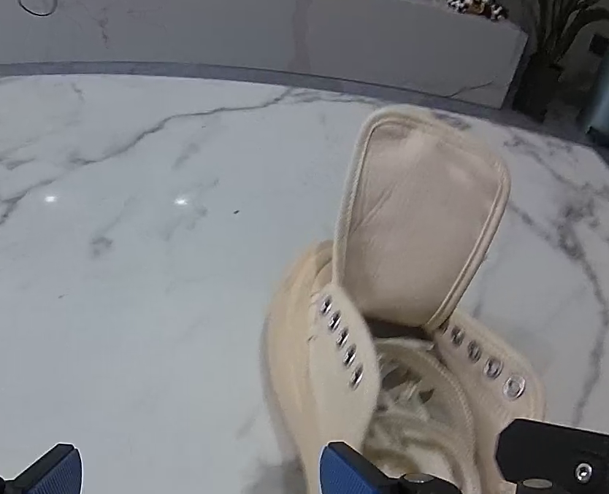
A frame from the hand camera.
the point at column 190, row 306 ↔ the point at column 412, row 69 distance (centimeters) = 156.9
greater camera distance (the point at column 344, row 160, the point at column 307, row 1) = point at column 307, row 1
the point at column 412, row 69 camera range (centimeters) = 170.7
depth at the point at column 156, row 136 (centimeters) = 47.5
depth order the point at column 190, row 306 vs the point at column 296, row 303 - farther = point at column 190, row 306
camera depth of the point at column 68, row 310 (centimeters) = 30.9
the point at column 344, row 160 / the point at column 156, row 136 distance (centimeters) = 17.3
